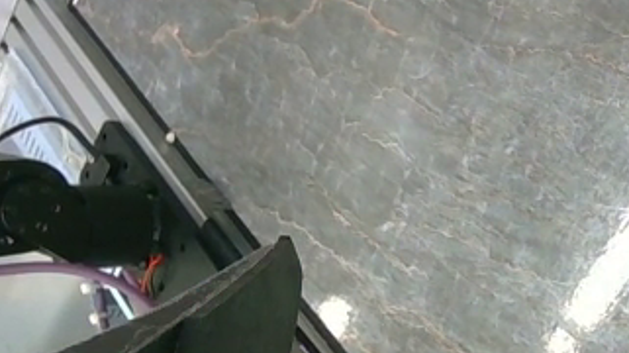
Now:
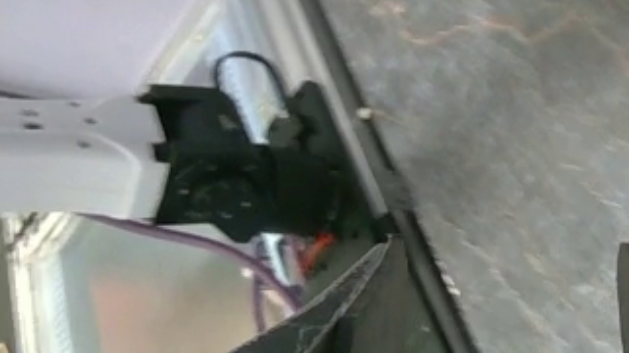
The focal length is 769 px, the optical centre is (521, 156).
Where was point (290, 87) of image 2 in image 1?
[94, 134]
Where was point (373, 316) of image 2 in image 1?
on the gripper
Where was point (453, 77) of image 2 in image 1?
[236, 78]
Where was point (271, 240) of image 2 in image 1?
[110, 281]
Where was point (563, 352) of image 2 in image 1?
[382, 287]
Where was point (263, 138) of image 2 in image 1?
[76, 185]
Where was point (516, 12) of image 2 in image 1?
[276, 3]
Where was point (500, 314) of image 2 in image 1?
[324, 274]
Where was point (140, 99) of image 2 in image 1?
out of view
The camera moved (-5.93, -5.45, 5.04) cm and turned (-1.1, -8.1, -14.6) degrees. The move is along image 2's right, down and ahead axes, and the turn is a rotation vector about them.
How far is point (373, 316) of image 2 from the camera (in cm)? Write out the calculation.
Same point in image 1: it moves with the camera, so can't triangulate
Depth by eye ~ 11.3 cm
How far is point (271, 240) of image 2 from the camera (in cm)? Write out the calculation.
Same point in image 1: (110, 281)
Lens distortion: small
Corrected for the turn = (110, 281) rotated by (1.1, 8.1, 14.6) degrees = (226, 171)
Shift in y = 171 - 240 = -69 px
Pixels from centre = 171 - 156 = 15 px
Depth = (focal length * move down - pixels from centre * move ahead) / shift = (769 * (-5.45) - 15 * 5.04) / (-69) = (-4191.05 - 75.6) / (-69) = -4266.65 / (-69) = 61.8 cm
